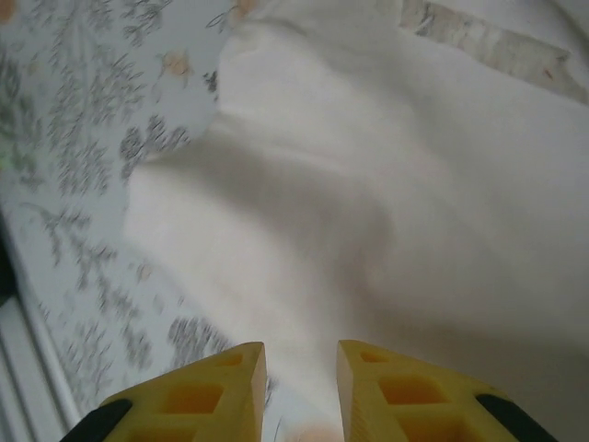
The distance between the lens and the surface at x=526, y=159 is 0.108 metres.
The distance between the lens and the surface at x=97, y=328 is 0.183 metres.
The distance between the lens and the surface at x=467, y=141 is 0.115 metres.
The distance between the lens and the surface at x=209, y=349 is 0.154 metres.
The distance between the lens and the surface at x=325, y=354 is 0.122 metres.
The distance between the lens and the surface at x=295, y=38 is 0.136 metres.
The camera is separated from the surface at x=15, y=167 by 0.215 metres.
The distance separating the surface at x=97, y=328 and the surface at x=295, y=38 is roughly 0.168 metres.
